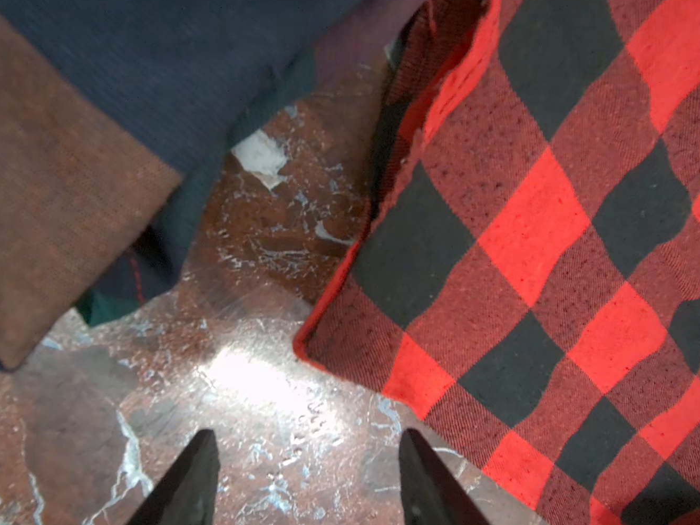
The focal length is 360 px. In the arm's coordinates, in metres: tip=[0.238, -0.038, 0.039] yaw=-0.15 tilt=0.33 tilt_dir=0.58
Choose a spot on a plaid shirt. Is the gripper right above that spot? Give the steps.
Plaid shirt: pixel (572, 294)
Spot straight below the gripper: (281, 378)
Offset right in the image ≈ 0.119 m
Offset up in the image ≈ 0.020 m
Image right, in the arm's axes = (cos(yaw), sin(yaw)) = (cos(-0.15), sin(-0.15)) = (0.989, -0.149)
Image up, in the arm's axes = (-sin(yaw), cos(yaw)) = (0.149, 0.989)
Move = offset right × image right + offset up × image up = 0.119 × (0.989, -0.149) + 0.020 × (0.149, 0.989) = (0.121, 0.002) m
Goal = tip + move = (0.238, -0.038) + (0.121, 0.002) = (0.359, -0.036) m
Distance to move = √(0.121² + 0.002²) = 0.121 m
Lined up (within 0.02 m)? 0.121 ≥ 0.02, so no
